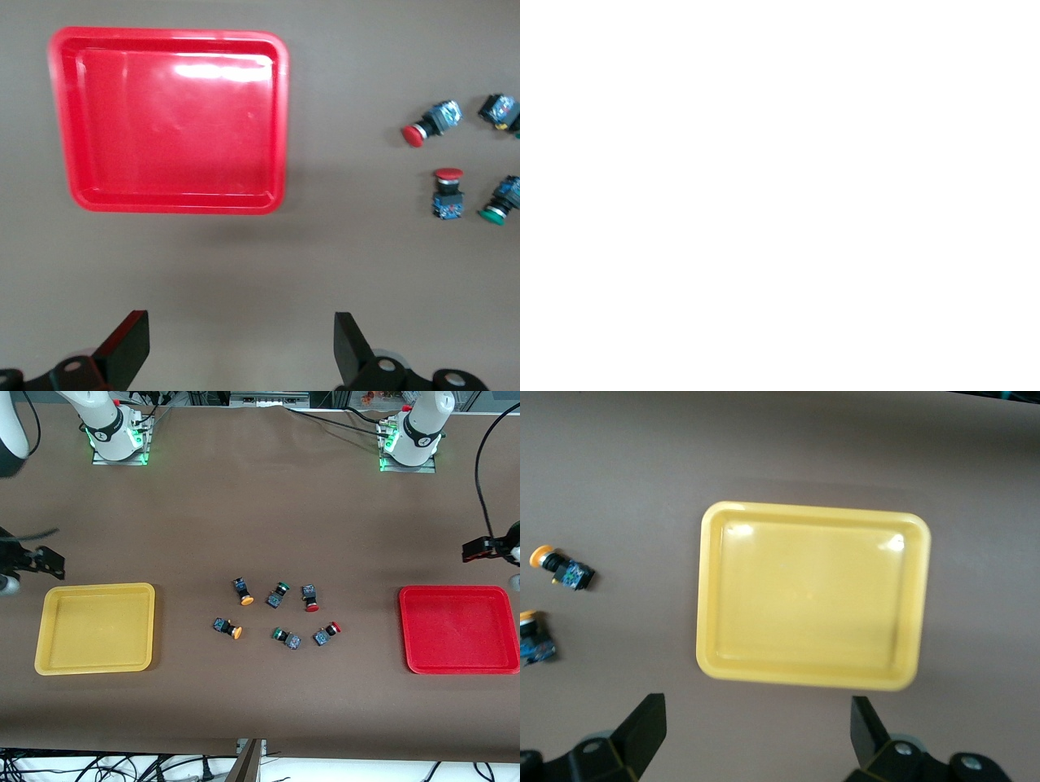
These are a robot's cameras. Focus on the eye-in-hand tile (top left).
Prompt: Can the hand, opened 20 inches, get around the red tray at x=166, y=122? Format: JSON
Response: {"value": true}

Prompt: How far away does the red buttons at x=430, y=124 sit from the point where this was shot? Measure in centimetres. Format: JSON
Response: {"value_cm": 46.9}

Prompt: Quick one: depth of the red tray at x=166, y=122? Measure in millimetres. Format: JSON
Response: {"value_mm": 483}

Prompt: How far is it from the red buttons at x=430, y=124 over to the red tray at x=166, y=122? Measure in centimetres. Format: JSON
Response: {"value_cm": 40.0}

